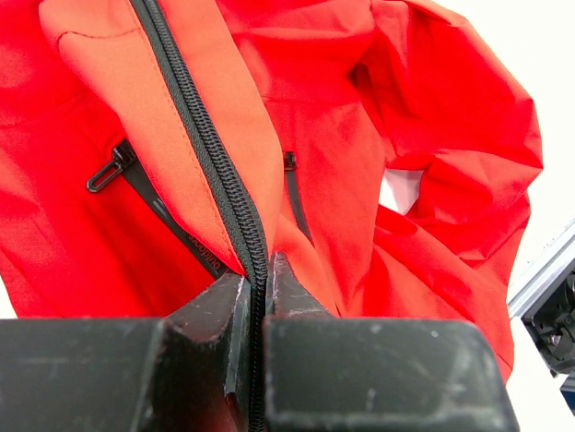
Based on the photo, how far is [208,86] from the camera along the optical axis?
0.467ft

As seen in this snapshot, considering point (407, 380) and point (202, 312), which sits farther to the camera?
point (202, 312)

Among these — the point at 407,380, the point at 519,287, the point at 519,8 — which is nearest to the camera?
the point at 407,380

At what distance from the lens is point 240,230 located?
0.116 meters

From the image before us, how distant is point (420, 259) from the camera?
0.310 metres

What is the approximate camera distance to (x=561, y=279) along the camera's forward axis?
1.409 feet

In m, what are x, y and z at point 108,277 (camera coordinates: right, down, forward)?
(-0.108, 0.037, 0.215)

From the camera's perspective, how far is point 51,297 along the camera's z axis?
202mm

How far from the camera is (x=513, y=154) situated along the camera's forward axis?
13.47 inches

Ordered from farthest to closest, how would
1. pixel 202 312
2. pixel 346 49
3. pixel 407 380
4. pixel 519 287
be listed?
1. pixel 519 287
2. pixel 346 49
3. pixel 202 312
4. pixel 407 380

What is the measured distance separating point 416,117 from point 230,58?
263 mm

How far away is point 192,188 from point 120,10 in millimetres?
79

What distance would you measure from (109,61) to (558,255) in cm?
52.6

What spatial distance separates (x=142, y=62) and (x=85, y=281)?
140 mm

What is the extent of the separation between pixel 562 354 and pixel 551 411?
0.061 m

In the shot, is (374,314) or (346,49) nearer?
(374,314)

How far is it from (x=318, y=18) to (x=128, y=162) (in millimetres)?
208

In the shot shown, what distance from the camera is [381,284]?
29.6cm

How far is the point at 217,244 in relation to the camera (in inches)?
4.58

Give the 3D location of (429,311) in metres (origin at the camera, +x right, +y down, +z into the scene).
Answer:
(0.114, 0.077, 0.291)

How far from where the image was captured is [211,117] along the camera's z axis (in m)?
0.137

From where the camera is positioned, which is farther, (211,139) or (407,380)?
(211,139)

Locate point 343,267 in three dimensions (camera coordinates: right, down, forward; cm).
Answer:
(4.3, 3.9, 28.0)
